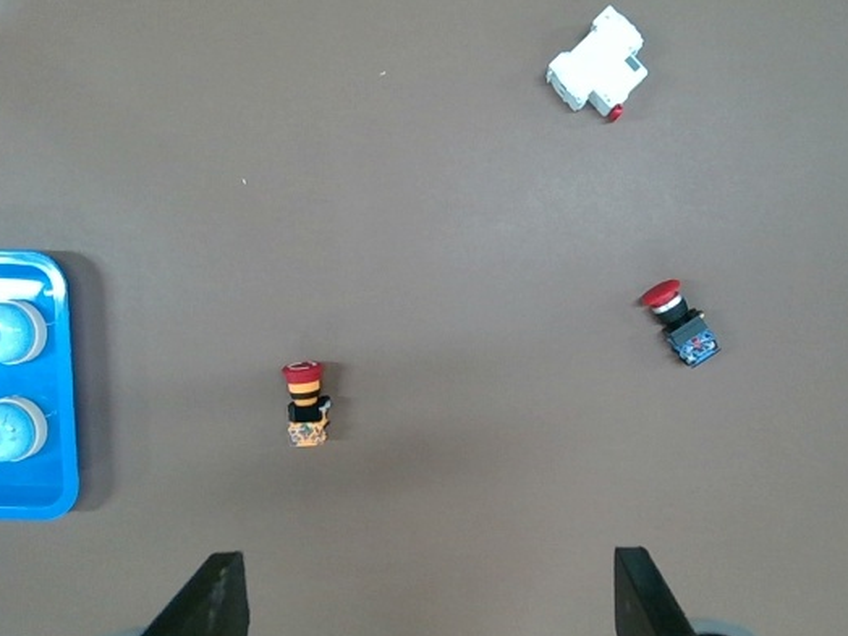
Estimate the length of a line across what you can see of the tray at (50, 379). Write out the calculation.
True size ≈ 26.3 cm
Edges: (15, 251), (15, 518)
Apparent size = 518 − 251 = 267 px
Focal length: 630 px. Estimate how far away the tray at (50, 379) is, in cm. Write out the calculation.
Distance = focal length × true size / apparent size = 630 × 26.3 / 267 = 62.1 cm
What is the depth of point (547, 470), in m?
0.619
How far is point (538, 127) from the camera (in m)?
0.582
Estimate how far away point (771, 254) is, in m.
0.587
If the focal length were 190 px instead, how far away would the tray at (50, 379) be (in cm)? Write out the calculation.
Distance = focal length × true size / apparent size = 190 × 26.3 / 267 = 18.7 cm
